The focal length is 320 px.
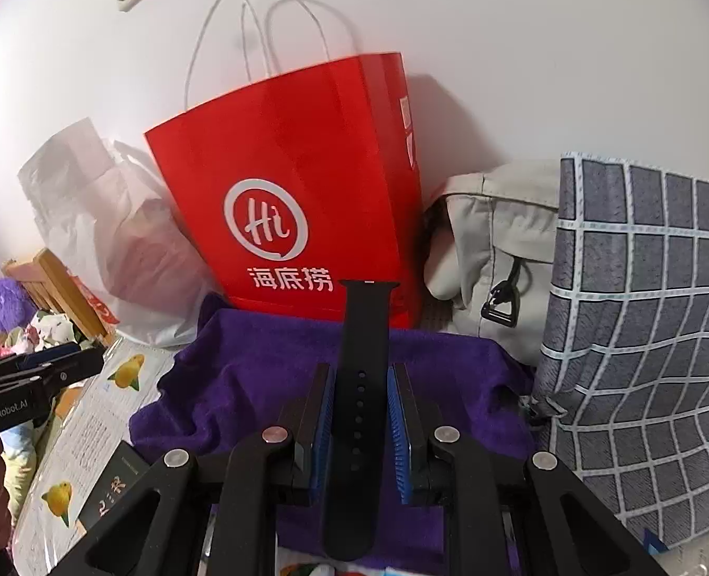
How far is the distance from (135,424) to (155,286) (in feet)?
0.543

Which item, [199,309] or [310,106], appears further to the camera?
[199,309]

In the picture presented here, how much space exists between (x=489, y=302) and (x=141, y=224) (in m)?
0.396

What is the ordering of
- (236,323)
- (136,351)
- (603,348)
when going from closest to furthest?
1. (603,348)
2. (236,323)
3. (136,351)

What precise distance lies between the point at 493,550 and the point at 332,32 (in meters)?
0.373

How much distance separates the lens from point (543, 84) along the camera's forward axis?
0.227 metres

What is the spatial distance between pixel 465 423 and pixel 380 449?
7.08 inches

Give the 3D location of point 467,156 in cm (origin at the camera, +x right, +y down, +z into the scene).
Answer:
(11.7, -13.8, 30.4)

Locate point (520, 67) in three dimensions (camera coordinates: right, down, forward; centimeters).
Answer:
(15.7, -21.1, 22.5)

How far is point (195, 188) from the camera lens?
27.1cm

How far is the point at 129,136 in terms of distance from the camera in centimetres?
38.4

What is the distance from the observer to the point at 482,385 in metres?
0.241

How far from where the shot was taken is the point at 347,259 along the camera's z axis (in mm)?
276

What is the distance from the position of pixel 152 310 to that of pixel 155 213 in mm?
131

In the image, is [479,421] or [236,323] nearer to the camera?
[479,421]

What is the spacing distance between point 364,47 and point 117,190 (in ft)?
1.008

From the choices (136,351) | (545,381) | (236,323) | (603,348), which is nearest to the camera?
(603,348)

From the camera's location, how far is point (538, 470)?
5.9 centimetres

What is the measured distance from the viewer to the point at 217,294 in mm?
389

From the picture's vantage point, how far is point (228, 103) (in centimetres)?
20.6

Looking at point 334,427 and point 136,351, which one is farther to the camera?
point 136,351

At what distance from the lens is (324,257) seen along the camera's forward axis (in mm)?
281

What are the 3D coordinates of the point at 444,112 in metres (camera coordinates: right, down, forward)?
(0.089, -0.176, 0.282)
